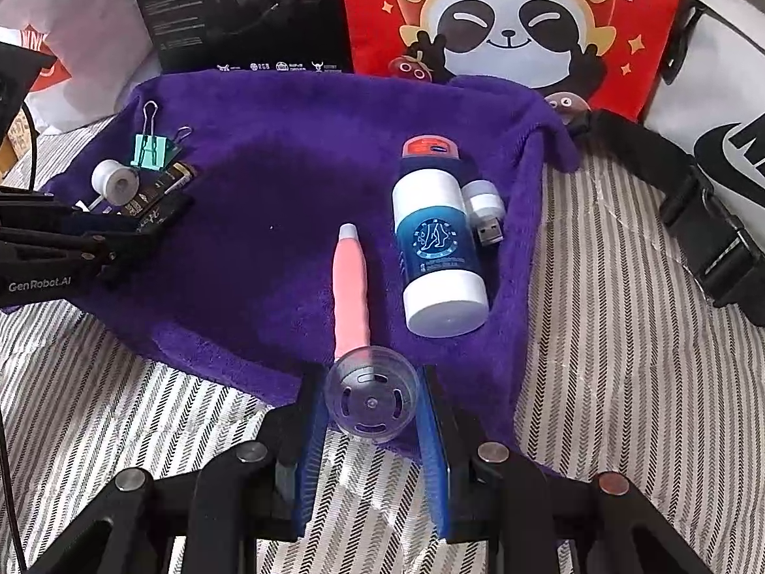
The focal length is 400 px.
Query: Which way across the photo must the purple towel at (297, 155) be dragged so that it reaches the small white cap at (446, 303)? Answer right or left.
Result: Right.
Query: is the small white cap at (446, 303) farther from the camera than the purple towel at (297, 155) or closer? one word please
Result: Closer.
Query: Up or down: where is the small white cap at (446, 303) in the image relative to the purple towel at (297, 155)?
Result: Down.
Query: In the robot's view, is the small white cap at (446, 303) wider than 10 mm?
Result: Yes.
